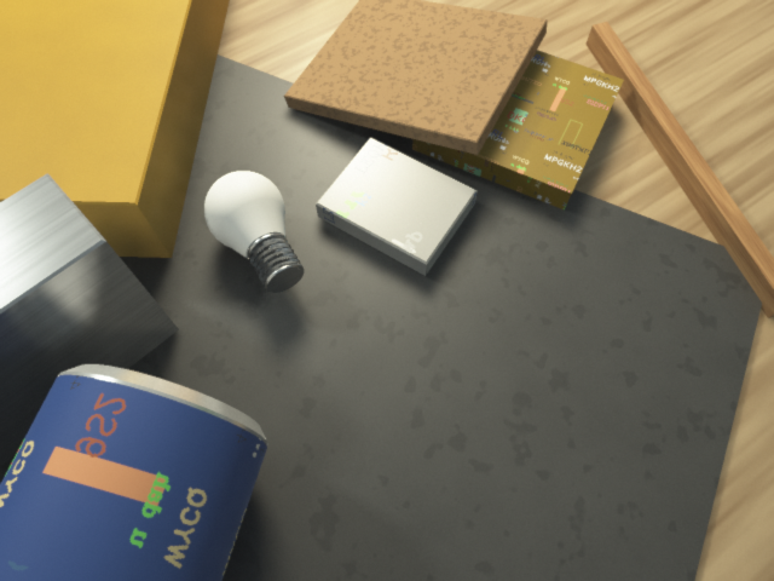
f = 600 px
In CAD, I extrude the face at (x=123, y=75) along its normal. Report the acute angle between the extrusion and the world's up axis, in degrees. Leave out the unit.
0
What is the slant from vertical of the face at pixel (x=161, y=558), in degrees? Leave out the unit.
43
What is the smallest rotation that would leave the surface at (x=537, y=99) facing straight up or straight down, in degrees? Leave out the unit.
0
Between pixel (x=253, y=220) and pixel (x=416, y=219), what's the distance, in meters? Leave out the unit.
0.066
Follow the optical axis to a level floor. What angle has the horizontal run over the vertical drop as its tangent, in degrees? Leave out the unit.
26
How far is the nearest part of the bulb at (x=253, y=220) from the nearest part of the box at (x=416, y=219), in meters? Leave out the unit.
0.013
